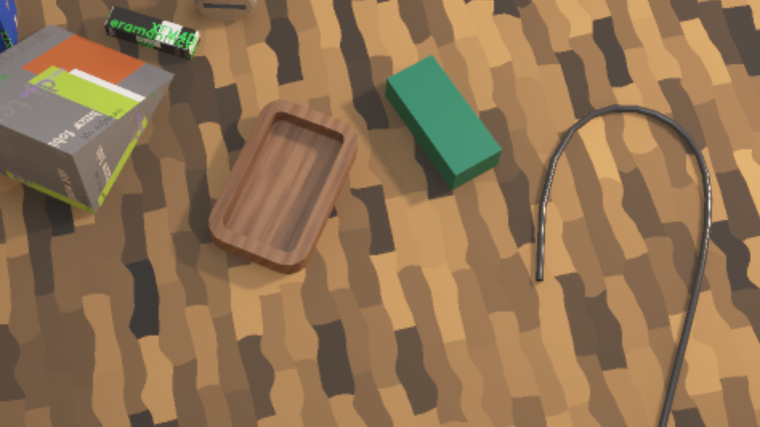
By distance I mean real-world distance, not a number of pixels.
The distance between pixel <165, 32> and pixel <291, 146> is 106 mm.
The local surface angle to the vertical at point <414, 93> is 90°.
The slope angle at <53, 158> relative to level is 90°.
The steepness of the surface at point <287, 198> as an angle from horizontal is 0°.
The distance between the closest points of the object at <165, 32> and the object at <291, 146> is 60 mm.
